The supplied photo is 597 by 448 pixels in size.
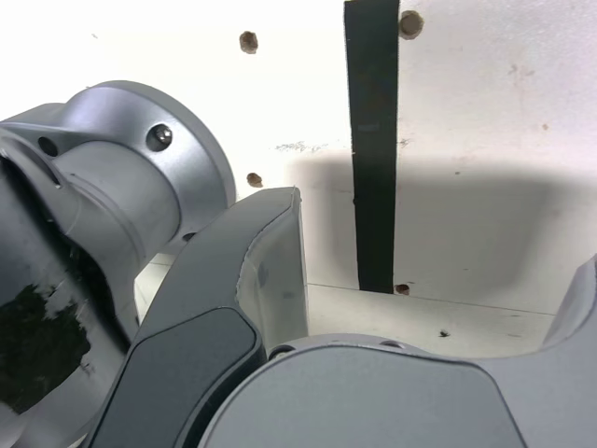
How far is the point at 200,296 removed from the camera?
7.9 cm

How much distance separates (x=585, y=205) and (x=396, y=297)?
0.102 metres

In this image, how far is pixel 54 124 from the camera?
180mm

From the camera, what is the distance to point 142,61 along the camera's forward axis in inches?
6.69

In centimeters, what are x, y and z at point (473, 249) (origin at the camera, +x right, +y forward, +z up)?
(8.8, 17.9, -1.2)

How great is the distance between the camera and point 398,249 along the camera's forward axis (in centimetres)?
19.3

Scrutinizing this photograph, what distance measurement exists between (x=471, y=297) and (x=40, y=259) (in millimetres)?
199

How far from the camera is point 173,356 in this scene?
0.222 feet

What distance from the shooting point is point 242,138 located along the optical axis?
179 mm

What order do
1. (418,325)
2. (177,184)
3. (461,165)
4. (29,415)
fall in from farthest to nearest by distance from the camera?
1. (418,325)
2. (177,184)
3. (461,165)
4. (29,415)

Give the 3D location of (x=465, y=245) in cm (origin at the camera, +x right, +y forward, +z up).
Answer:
(8.3, 17.9, -1.0)

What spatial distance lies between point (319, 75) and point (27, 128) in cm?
14.2

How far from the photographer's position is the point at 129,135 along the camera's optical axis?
0.564 feet

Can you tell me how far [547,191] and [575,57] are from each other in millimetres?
53

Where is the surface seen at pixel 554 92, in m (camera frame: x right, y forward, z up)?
(0.094, 0.131, 0.048)

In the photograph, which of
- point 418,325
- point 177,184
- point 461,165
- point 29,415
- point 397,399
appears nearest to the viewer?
point 397,399

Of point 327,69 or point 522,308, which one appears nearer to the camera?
point 327,69

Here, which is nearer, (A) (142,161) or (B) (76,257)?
(B) (76,257)

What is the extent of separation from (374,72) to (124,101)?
0.115 m

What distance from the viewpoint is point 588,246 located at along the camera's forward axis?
0.529ft

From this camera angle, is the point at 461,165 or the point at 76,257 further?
the point at 461,165

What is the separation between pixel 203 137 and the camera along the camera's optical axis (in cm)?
17.8

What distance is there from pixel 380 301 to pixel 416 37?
0.472 feet
